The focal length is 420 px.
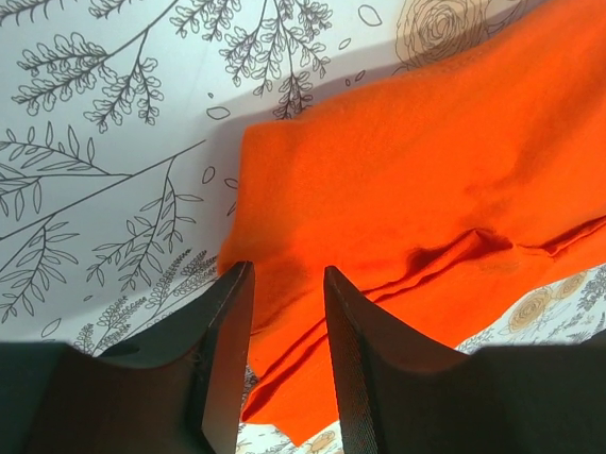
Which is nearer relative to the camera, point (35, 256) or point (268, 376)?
point (35, 256)

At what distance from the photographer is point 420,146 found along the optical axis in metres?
0.149

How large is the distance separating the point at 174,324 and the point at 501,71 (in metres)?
0.133

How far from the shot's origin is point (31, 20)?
93 millimetres

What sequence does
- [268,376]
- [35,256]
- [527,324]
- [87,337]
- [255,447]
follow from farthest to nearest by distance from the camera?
[527,324] > [255,447] > [268,376] > [87,337] > [35,256]

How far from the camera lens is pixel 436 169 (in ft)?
0.534

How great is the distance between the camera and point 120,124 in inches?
4.48

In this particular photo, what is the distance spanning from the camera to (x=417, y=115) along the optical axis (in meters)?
0.132

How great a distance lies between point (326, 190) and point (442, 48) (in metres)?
0.067

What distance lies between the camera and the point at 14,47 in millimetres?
94

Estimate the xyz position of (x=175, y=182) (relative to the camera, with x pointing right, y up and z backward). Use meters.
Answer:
(-0.040, 0.014, -0.131)

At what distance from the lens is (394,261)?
0.613 ft

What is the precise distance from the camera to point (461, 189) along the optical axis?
6.94 inches

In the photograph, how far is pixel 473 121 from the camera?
0.518ft

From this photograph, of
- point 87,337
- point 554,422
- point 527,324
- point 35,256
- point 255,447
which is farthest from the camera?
point 527,324

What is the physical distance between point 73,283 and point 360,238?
105 mm

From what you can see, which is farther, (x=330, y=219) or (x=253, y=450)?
(x=253, y=450)

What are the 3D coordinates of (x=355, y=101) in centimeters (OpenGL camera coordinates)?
(1.6, 3.8, -12.5)

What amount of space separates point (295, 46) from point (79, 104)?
6.3 cm

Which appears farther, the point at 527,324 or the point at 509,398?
the point at 527,324

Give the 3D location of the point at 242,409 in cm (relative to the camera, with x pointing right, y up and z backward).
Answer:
(-2.9, -8.9, -20.2)

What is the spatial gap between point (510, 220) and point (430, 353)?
146 millimetres

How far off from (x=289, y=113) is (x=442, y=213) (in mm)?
84
